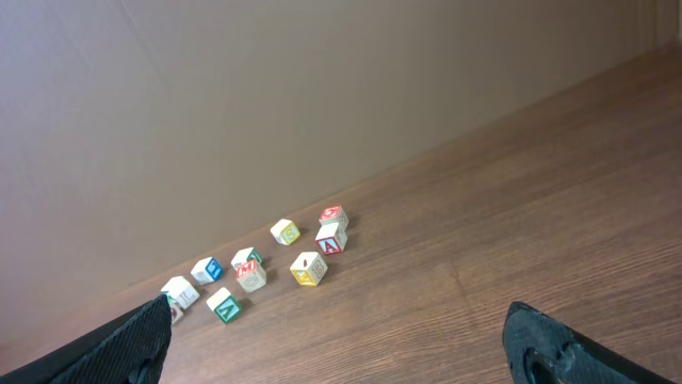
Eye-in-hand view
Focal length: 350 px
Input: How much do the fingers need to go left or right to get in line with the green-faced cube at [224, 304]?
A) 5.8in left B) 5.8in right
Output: A
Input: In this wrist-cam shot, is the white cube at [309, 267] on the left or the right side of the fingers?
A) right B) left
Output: B
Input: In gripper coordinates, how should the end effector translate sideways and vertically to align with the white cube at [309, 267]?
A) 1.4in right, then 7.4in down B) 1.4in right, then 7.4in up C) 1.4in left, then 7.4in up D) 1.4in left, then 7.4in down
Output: D
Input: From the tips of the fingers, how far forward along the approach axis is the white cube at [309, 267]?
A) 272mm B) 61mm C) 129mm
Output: A
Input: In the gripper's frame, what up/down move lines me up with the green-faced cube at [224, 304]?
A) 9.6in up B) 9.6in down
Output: B
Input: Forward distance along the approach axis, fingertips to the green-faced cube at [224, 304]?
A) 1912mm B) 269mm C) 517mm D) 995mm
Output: B
